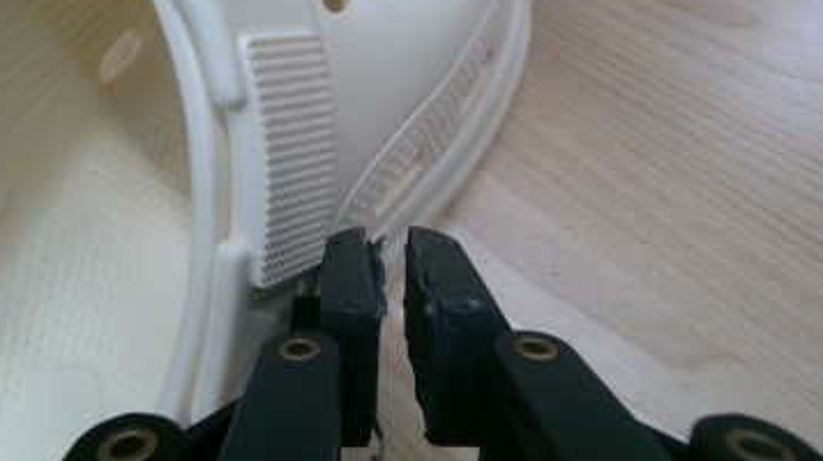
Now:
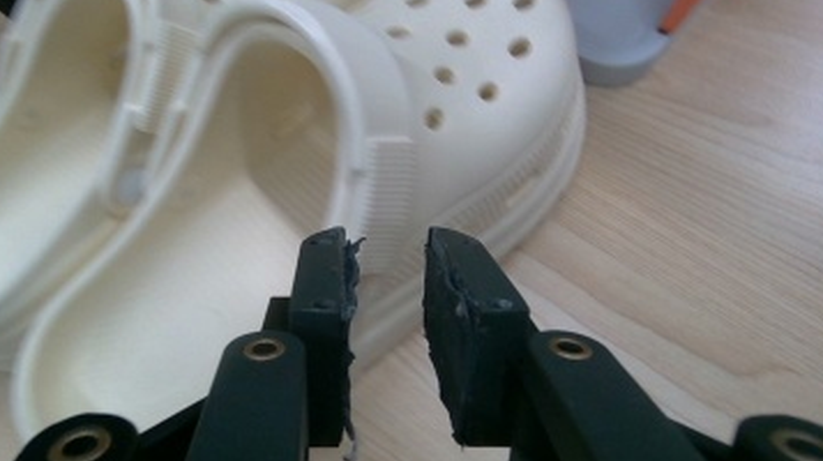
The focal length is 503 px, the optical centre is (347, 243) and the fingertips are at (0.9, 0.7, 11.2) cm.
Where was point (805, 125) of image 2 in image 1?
[800, 26]
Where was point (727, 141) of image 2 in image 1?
[698, 48]
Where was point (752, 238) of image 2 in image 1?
[714, 183]
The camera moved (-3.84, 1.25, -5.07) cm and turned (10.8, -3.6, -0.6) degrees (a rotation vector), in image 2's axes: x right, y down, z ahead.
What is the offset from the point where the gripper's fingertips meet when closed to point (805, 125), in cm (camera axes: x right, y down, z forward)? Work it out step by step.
Same point in image 1: (800, 26)
Lens distortion: small, but there's too little parallax to triangulate reliably
Depth ~ 20.8 cm
Right of the camera ~ 19.2 cm
Down from the camera ~ -4.9 cm
From the fingertips = (right, down, depth) - fingertips = (19.2, -4.9, 20.8) - (0.9, 0.7, 11.2) = (18.3, -5.6, 9.6) cm
If I closed now, would that point be between the fingertips? no
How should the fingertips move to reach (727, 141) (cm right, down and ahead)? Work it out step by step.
Same point in image 1: (698, 48)
Lens distortion: small
Without the rotation = (698, 48) rotated by (-10.8, 3.6, 0.6) degrees = (728, 148)
Disparity in y = 148 - 141 = 7 px, too small to triangulate
Depth ~ 21.1 cm
Right of the camera ~ 16.1 cm
Down from the camera ~ -4.3 cm
From the fingertips = (right, down, depth) - fingertips = (16.1, -4.3, 21.1) - (0.9, 0.7, 11.2) = (15.2, -5.0, 9.9) cm
If I closed now, would that point be between the fingertips? no
